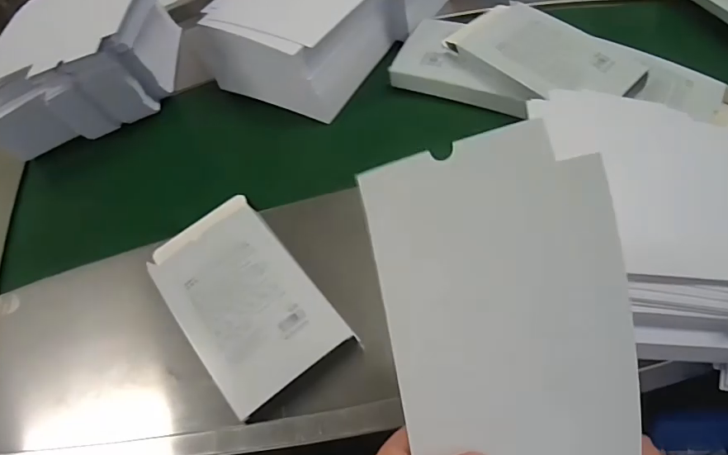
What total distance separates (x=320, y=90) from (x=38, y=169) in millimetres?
463

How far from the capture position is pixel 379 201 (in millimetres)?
286

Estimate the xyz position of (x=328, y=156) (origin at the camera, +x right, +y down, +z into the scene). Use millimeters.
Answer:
(-39, -80, 565)

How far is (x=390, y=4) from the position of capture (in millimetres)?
592

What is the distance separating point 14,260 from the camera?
572 millimetres

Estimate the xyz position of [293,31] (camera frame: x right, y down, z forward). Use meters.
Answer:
(-0.074, -0.217, 0.525)

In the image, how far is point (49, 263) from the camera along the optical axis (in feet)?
1.82

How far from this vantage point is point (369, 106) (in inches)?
22.86

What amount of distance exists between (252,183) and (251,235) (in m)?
0.10

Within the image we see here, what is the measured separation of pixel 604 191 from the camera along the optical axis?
21.4 cm

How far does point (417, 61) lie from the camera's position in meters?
0.56

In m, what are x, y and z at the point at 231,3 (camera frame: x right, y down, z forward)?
(-0.163, -0.294, 0.592)

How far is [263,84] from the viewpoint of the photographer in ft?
1.92

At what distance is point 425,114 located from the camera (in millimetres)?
566
